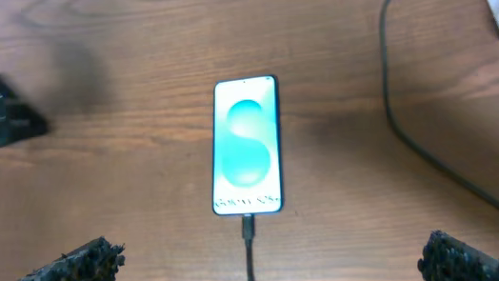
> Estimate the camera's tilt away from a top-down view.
About 23 deg.
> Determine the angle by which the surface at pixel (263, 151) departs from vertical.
About 89 deg.
